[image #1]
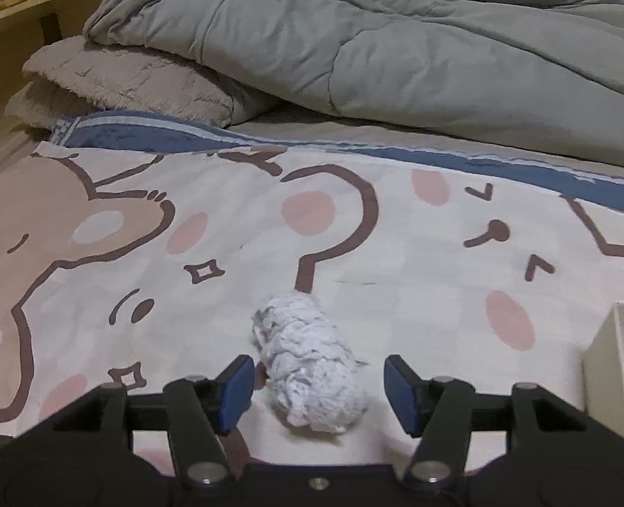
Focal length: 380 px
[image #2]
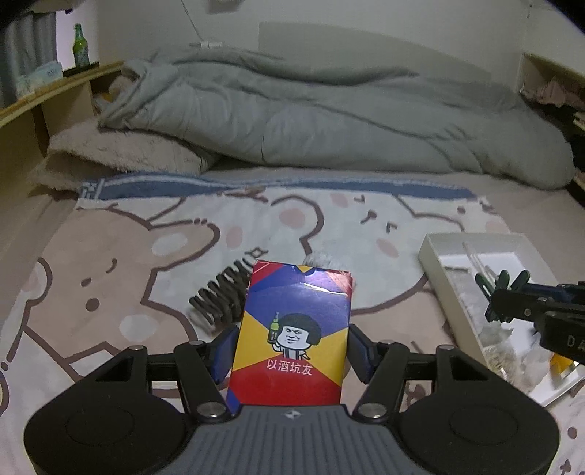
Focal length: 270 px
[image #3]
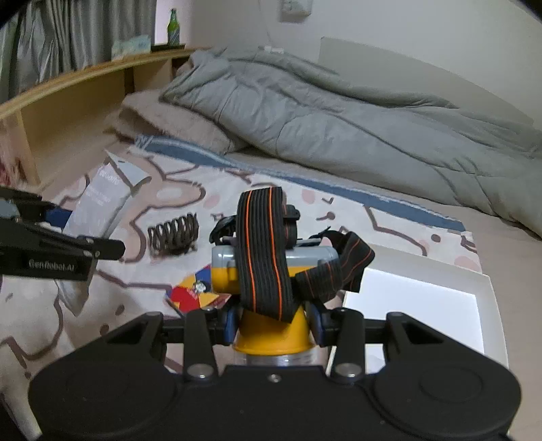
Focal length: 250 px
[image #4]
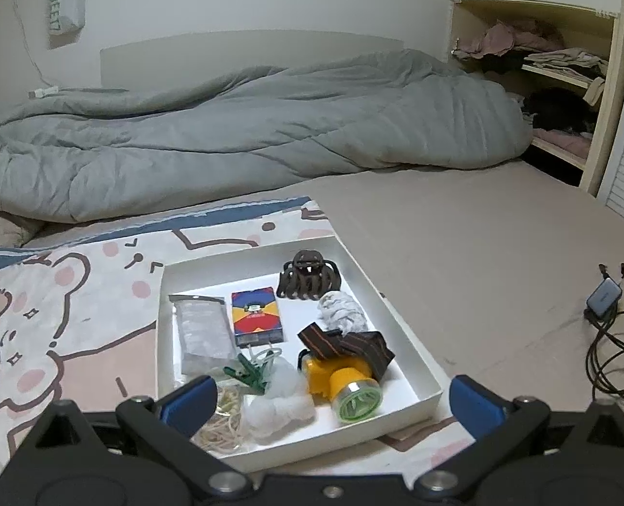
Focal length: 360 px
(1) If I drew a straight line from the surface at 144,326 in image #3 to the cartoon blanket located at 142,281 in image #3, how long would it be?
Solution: 33.3 centimetres
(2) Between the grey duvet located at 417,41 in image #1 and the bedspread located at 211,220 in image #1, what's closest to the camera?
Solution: the bedspread
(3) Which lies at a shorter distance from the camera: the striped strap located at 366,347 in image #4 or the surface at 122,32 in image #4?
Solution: the striped strap located at 366,347 in image #4
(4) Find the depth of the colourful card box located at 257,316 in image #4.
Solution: 44.4 centimetres
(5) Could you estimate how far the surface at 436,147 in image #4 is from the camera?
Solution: 95.6 centimetres
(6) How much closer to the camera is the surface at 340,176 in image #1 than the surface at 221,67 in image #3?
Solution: 33.1 centimetres
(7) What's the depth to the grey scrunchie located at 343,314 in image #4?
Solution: 41.9 centimetres
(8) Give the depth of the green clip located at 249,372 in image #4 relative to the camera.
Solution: 36.2 centimetres
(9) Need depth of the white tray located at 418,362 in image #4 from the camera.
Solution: 35.7 centimetres
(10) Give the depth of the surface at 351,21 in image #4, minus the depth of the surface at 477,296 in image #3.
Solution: 84.7 centimetres
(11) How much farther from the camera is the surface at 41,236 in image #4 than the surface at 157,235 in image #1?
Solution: 39.3 centimetres
